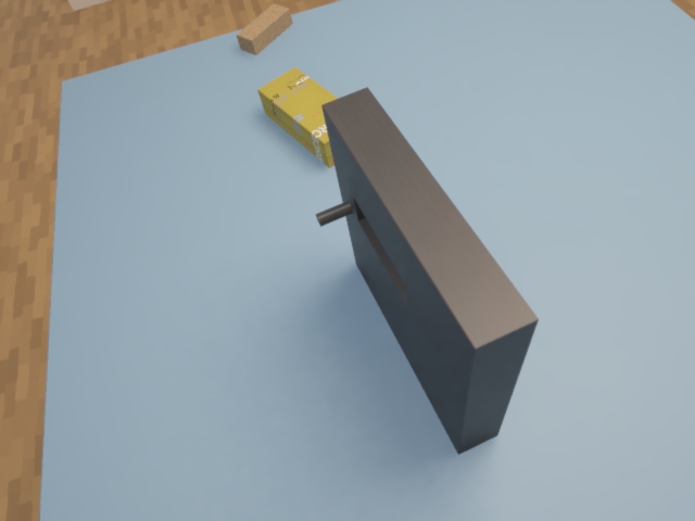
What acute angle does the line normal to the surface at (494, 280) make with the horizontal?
roughly 90 deg
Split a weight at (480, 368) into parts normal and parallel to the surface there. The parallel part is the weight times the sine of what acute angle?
roughly 90 deg
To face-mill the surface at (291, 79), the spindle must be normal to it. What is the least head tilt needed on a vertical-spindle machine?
roughly 0 deg
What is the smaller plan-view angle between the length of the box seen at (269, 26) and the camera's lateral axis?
roughly 54 deg
